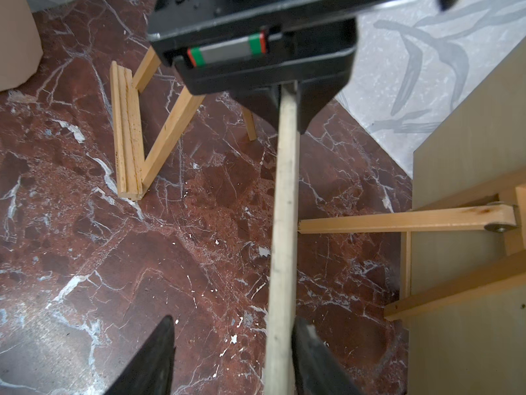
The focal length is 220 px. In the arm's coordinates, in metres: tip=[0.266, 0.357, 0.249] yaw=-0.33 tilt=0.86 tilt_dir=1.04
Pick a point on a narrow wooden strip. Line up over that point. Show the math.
Narrow wooden strip: at (483, 278)
Going straight down, the gripper lands at: (192, 301)
Offset right in the image ≈ 0.265 m
Offset up in the image ≈ 0.027 m
Image right, in the arm's axes = (cos(yaw), sin(yaw)) = (cos(-0.33), sin(-0.33)) = (0.946, -0.324)
Image up, in the arm's axes = (-sin(yaw), cos(yaw)) = (0.324, 0.946)
Move = offset right × image right + offset up × image up = 0.265 × (0.946, -0.324) + 0.027 × (0.324, 0.946) = (0.259, -0.060) m
New position = tip + move = (0.266, 0.357) + (0.259, -0.060) = (0.525, 0.297) m
Length of the move = √(0.259² + (-0.060)²) = 0.266 m
Lined up before the move (within 0.02 m)? 0.266 ≥ 0.02, so no
